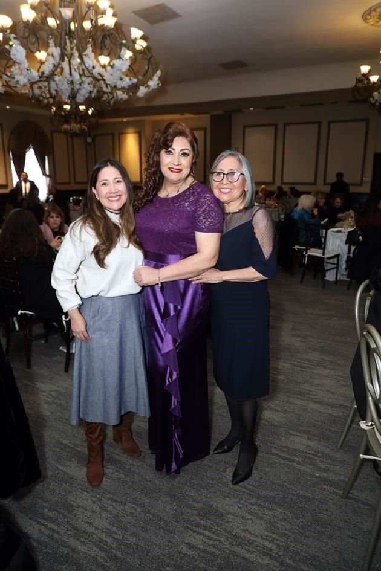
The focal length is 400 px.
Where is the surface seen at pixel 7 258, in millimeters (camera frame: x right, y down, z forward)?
(-1419, -211, 3090)

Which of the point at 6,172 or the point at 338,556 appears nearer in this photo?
the point at 338,556

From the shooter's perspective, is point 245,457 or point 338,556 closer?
point 338,556

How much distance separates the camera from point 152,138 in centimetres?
169

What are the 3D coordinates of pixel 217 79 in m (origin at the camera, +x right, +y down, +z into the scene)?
(0.57, -4.38, 8.46)

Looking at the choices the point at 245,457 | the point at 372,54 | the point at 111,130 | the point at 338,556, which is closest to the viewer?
the point at 338,556

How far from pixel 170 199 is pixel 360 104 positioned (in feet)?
34.0

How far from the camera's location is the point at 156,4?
15.5 ft

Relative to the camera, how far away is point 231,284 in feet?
6.02

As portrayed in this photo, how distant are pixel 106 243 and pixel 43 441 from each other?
1386 millimetres

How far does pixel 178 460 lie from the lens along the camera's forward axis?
1.99m

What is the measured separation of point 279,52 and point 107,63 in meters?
3.29

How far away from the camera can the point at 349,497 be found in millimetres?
1932

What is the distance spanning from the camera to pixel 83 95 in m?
4.83

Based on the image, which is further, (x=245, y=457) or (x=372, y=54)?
(x=372, y=54)

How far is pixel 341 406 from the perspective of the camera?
2.74m

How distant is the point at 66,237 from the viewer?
171 centimetres

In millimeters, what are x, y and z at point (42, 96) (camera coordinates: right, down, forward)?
(-1859, -2363, 4988)

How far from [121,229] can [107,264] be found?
0.17m

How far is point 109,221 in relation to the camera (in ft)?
5.62

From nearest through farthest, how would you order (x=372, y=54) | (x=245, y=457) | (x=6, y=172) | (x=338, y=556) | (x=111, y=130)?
1. (x=338, y=556)
2. (x=245, y=457)
3. (x=372, y=54)
4. (x=6, y=172)
5. (x=111, y=130)

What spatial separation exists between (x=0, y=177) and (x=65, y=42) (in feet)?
26.3

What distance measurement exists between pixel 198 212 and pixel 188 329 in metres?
0.55
